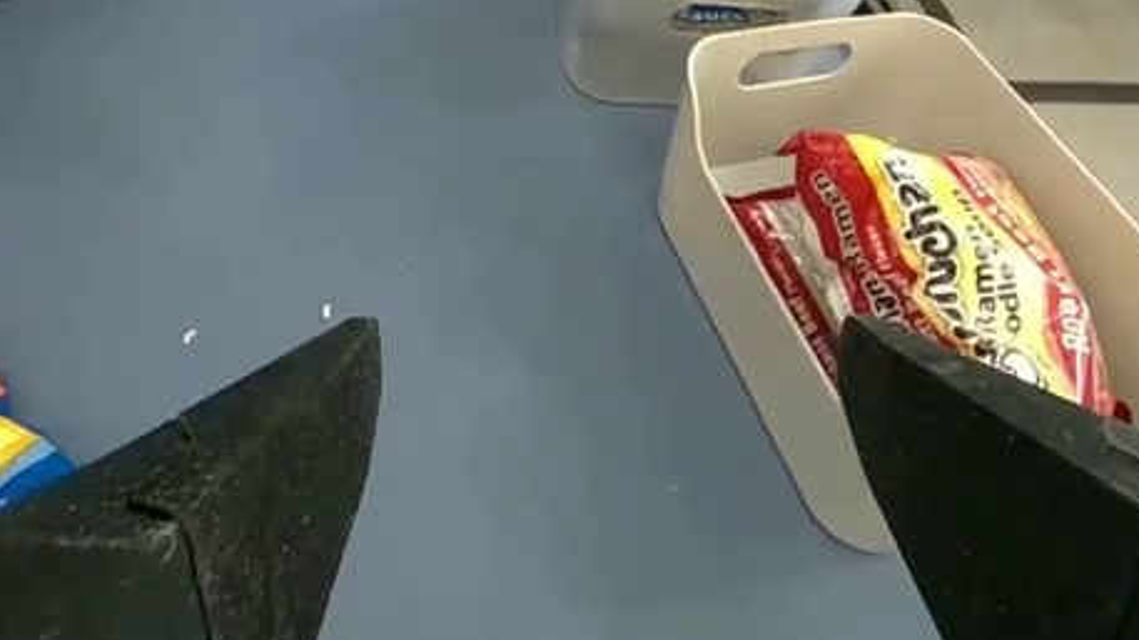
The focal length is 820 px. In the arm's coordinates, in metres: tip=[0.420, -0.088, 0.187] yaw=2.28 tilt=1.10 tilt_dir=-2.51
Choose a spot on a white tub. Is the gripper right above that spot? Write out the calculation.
White tub: pixel (1130, 277)
Spot straight below the gripper: below the image
Error right in the image ≈ 0.212 m
Error up in the image ≈ 0.121 m
Image right, in the arm's axes = (cos(yaw), sin(yaw)) = (cos(2.28), sin(2.28)) = (-0.651, 0.759)
Image up, in the arm's axes = (-sin(yaw), cos(yaw)) = (-0.759, -0.651)
Move = error right × image right + error up × image up = 0.212 × (-0.651, 0.759) + 0.121 × (-0.759, -0.651) = (-0.230, 0.082) m
Goal = tip + move = (0.420, -0.088) + (-0.230, 0.082) = (0.190, -0.006) m
Length of the move = √((-0.230)² + 0.082²) = 0.244 m
Lined up (within 0.02 m)? 0.244 ≥ 0.02, so no
